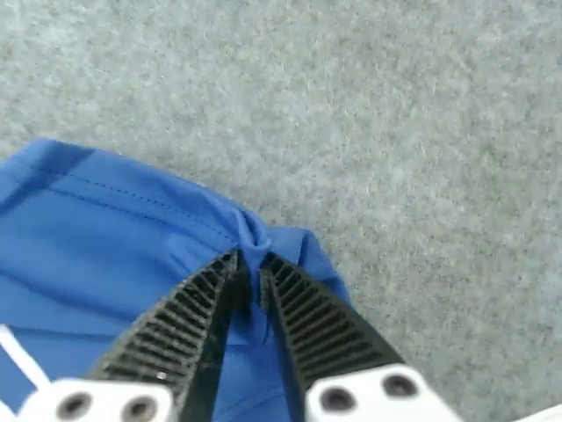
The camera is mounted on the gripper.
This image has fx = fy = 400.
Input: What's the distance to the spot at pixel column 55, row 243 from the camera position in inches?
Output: 5.7
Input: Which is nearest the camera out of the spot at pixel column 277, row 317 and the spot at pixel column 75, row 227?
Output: spot at pixel column 277, row 317
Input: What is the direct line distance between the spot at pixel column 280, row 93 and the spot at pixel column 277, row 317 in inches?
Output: 4.1
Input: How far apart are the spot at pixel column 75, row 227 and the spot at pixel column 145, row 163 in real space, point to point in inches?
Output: 1.4
